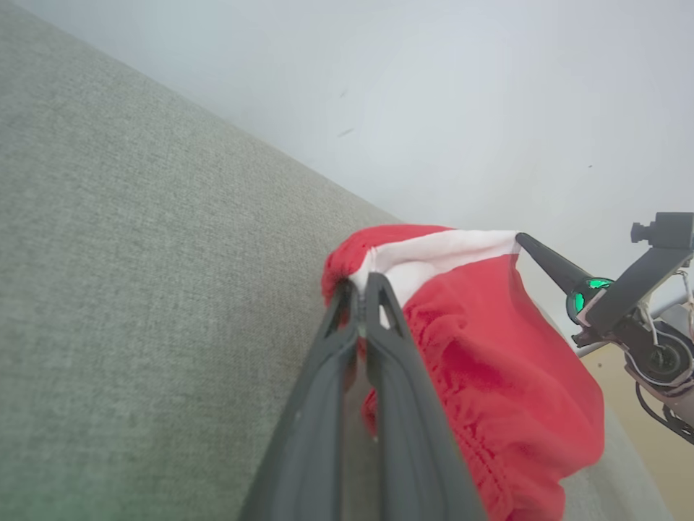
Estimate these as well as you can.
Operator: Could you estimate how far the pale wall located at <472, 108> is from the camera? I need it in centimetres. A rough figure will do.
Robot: 46 centimetres
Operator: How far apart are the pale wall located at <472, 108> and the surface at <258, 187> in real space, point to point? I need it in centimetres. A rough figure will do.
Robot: 36 centimetres
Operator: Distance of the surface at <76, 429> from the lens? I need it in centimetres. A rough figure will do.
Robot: 9 centimetres
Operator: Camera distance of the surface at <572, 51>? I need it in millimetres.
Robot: 437 millimetres
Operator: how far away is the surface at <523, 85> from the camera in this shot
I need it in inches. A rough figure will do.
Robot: 18 inches
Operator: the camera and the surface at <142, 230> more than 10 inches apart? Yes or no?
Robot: No
